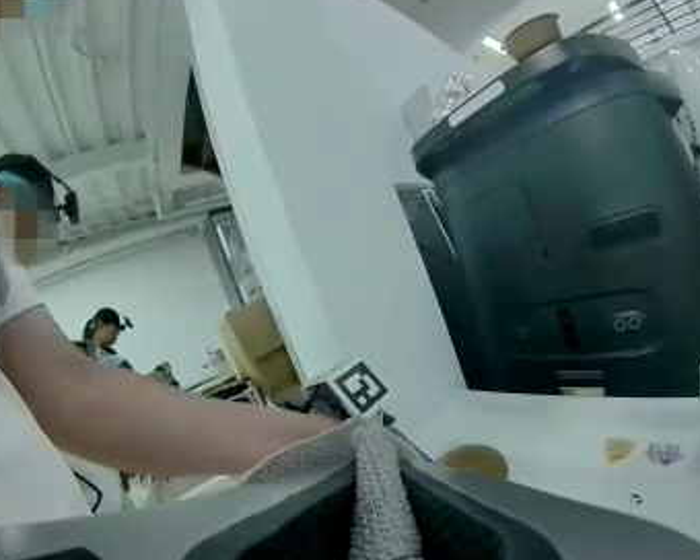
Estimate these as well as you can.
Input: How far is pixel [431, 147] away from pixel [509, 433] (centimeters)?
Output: 56.2cm
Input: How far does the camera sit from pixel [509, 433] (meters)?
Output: 0.397m
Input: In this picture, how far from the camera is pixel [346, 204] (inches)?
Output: 21.3in
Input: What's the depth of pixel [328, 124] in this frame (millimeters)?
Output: 561mm
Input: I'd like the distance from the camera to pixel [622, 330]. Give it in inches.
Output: 16.7in
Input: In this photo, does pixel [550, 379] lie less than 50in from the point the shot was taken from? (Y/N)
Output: Y
